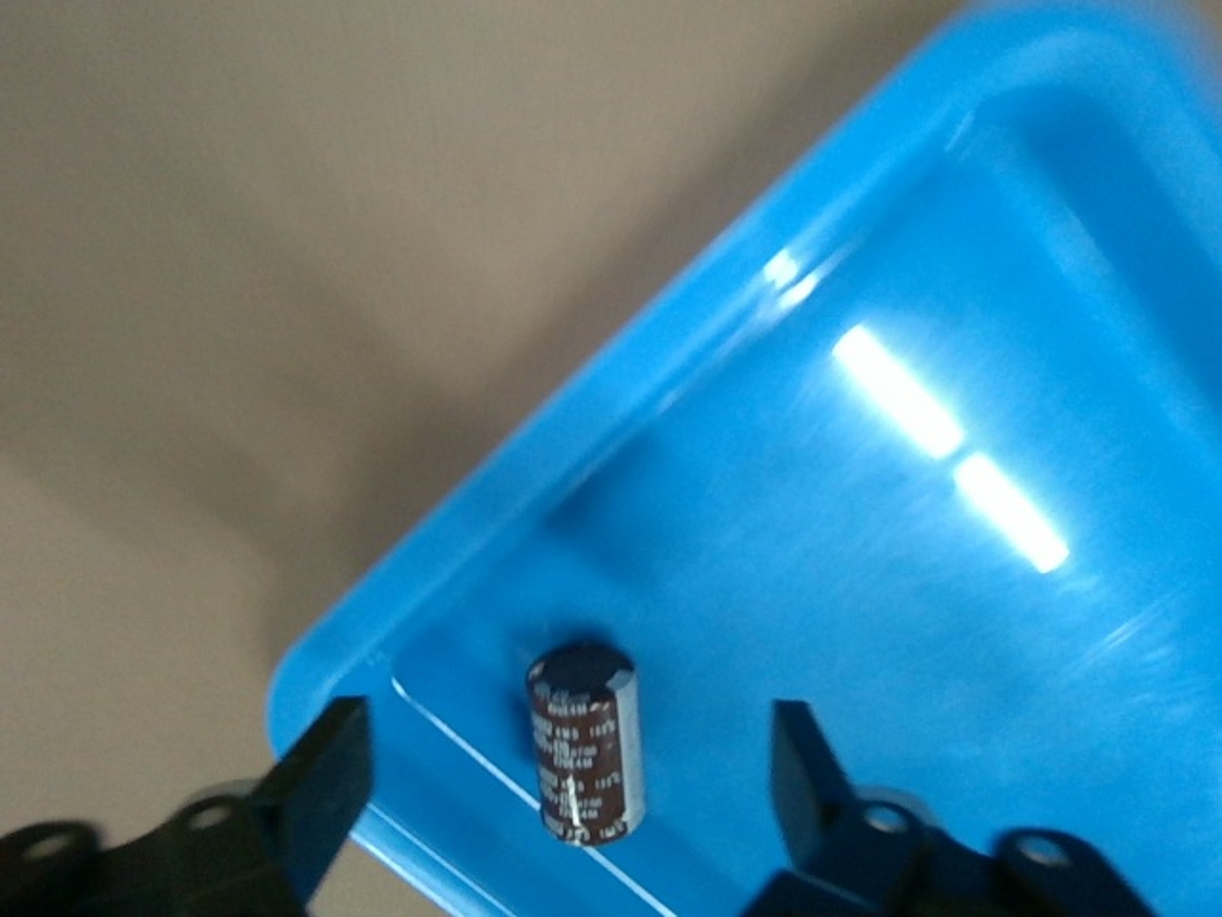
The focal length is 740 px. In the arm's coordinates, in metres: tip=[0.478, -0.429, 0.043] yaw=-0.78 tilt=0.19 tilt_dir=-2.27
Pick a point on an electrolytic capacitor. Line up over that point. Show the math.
Electrolytic capacitor: pixel (583, 744)
Where the gripper would land: (577, 651)
Gap right in the picture ≈ 0.002 m
Gap up in the picture ≈ -0.019 m
Picture right, in the arm's axes = (cos(yaw), sin(yaw)) = (cos(-0.78), sin(-0.78)) = (0.711, -0.703)
Picture up, in the arm's axes = (-sin(yaw), cos(yaw)) = (0.703, 0.711)
Move = gap right · picture right + gap up · picture up = 0.002 · (0.711, -0.703) + (-0.019) · (0.703, 0.711) = (-0.012, -0.015) m
Goal = tip + move = (0.478, -0.429) + (-0.012, -0.015) = (0.466, -0.444) m
Length of the move = √((-0.012)² + (-0.015)²) = 0.019 m
Lined up before moving (within 0.02 m)? 0.019 < 0.02, so yes
